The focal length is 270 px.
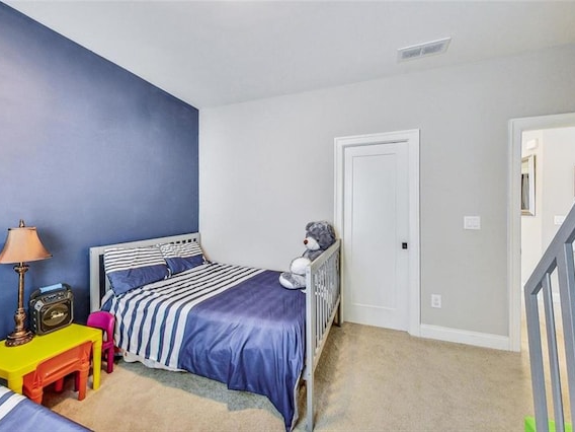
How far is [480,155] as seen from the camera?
250 cm

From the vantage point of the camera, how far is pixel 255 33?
6.73 feet

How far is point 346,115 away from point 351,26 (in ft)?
3.16

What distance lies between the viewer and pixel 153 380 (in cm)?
198

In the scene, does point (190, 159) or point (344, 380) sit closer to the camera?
point (344, 380)

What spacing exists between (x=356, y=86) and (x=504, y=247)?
80.6 inches

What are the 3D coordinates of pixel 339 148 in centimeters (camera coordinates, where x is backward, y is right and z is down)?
(-291, 55, -71)

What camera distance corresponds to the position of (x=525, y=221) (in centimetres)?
385

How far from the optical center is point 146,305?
2.03m

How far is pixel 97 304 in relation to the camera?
2.28m

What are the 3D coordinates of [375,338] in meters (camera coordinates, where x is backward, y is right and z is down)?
(-2.65, 0.84, 1.18)

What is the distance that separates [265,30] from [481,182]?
223cm

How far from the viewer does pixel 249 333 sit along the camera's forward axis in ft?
5.60

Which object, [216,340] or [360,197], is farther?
[360,197]

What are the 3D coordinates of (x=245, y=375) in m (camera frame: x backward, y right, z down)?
(-1.67, -0.26, 0.98)

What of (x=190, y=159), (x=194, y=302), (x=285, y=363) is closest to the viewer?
(x=285, y=363)

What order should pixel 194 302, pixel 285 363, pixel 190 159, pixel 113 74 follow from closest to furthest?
1. pixel 285 363
2. pixel 194 302
3. pixel 113 74
4. pixel 190 159

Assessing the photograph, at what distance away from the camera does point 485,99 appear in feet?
8.09

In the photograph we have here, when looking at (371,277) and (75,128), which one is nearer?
(75,128)

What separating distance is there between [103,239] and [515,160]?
12.0 ft

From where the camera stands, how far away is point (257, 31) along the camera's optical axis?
2029 mm

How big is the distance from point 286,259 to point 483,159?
6.99 ft

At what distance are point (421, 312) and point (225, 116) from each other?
312cm
